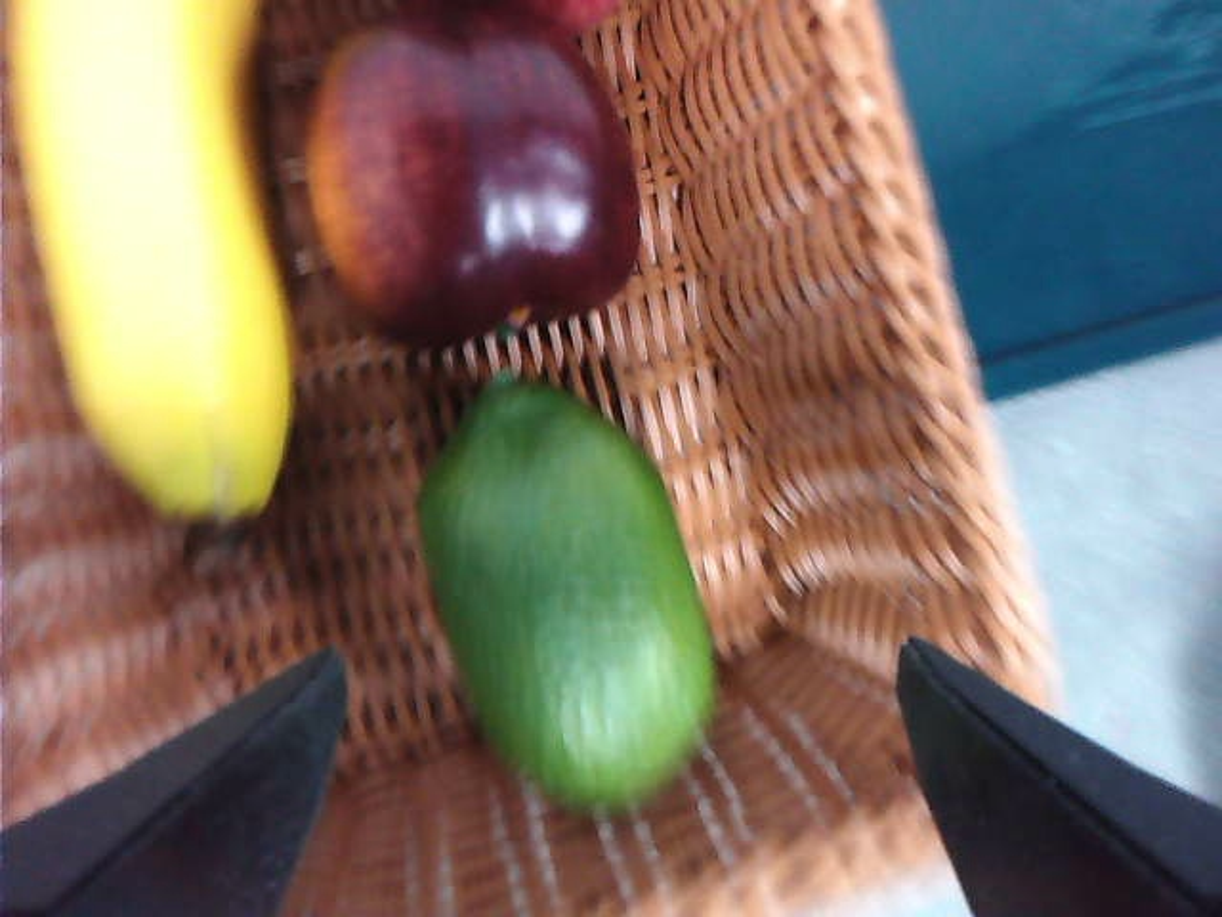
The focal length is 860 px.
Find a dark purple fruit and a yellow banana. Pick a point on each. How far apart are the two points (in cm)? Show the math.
Dark purple fruit: at (478, 182), depth ≈ 15.5 cm
Yellow banana: at (144, 249), depth ≈ 16.2 cm
Offset across the image ≈ 6.4 cm
Depth offset = 16.2 − 15.5 = 0.7 cm
Distance = √(offset across the image² + depth offset²) = √(6.4² + 0.7²) = 6.4 cm
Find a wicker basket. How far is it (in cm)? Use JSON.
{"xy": [802, 344], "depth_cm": 19.1}
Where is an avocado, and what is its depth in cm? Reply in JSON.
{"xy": [568, 591], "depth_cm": 15.5}
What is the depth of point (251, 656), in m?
0.20
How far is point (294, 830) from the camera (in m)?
0.11
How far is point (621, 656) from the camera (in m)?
0.15
